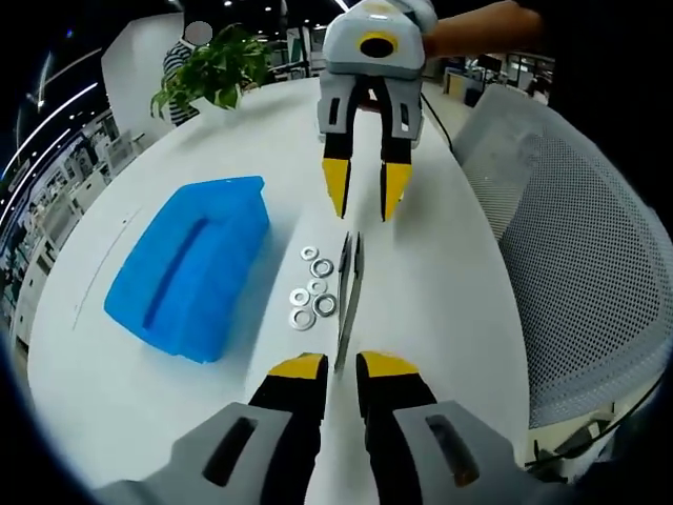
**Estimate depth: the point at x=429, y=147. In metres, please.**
0.332 m

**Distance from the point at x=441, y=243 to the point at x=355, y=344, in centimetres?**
12.2 cm

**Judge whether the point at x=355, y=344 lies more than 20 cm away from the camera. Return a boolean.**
False

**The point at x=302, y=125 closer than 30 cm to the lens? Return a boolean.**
False

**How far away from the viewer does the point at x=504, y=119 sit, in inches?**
8.9 in

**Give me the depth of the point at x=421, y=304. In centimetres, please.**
15.8 cm

